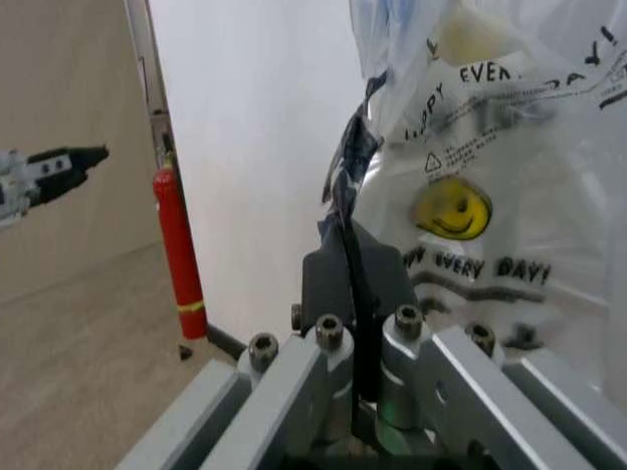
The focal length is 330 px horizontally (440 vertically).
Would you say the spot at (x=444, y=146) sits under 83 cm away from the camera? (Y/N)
Y
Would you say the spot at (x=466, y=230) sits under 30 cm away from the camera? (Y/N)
N
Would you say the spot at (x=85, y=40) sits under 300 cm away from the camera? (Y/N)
Y
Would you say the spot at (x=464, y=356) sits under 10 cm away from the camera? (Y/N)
Y
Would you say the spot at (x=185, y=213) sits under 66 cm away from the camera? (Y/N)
N
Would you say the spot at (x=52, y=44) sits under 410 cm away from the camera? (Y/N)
Y
